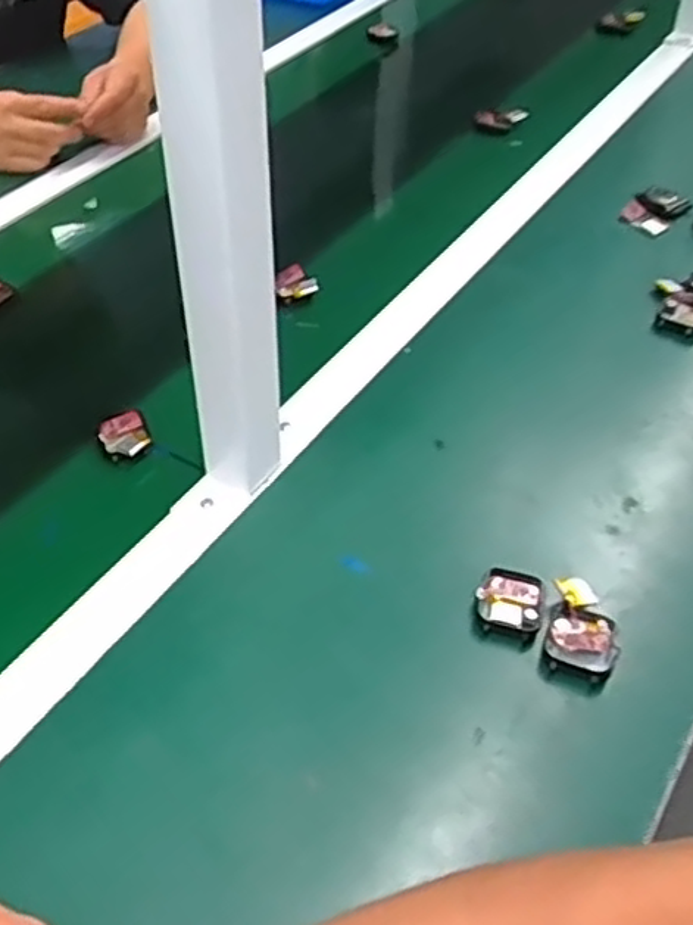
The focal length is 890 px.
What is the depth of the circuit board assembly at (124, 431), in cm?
66.0
